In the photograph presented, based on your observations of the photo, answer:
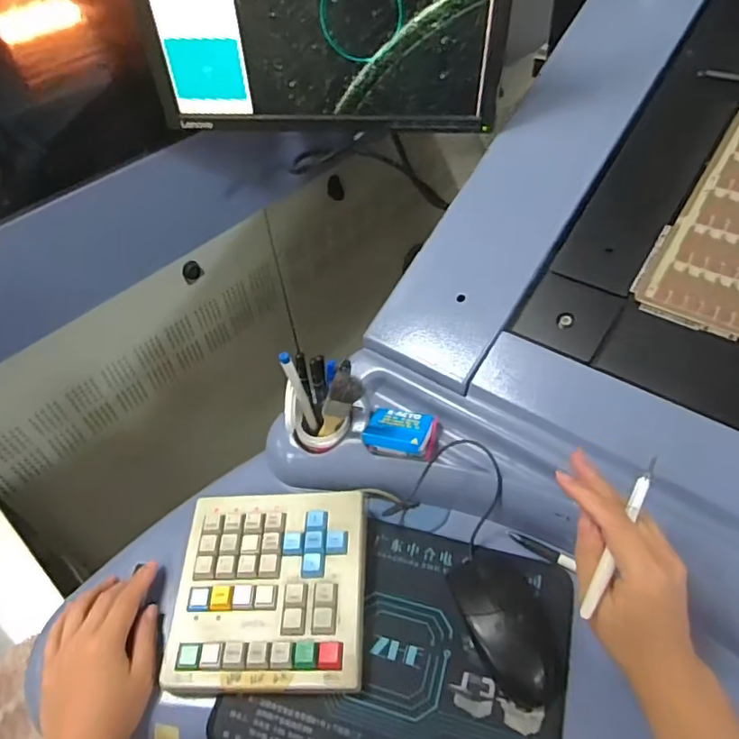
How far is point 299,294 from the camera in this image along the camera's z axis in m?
1.135

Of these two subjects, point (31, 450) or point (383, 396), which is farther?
point (31, 450)

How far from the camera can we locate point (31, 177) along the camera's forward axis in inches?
40.87

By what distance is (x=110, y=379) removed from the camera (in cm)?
90.2

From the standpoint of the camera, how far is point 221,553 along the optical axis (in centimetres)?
49.0

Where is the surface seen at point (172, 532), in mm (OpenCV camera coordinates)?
(-194, 160, 551)

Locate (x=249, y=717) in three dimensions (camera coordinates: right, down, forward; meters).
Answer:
(-0.092, 0.267, 0.429)

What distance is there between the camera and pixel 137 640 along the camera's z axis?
462 mm

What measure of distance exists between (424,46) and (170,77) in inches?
10.98

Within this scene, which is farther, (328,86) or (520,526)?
(328,86)

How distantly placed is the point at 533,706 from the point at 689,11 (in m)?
0.713

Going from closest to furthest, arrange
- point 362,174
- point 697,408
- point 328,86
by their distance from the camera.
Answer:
1. point 697,408
2. point 328,86
3. point 362,174

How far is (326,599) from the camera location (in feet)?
1.497

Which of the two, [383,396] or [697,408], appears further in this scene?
[383,396]

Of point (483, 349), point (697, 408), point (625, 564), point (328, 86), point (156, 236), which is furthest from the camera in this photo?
point (156, 236)

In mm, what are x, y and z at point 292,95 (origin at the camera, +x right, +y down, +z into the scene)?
(-85, -302, 619)

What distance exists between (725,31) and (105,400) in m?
0.960

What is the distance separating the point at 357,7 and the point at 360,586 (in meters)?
0.546

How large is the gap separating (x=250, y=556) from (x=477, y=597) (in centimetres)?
19.4

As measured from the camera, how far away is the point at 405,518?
530 millimetres

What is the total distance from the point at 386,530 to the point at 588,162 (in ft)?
1.371

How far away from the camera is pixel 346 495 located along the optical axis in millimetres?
508

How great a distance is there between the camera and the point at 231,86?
0.616 meters
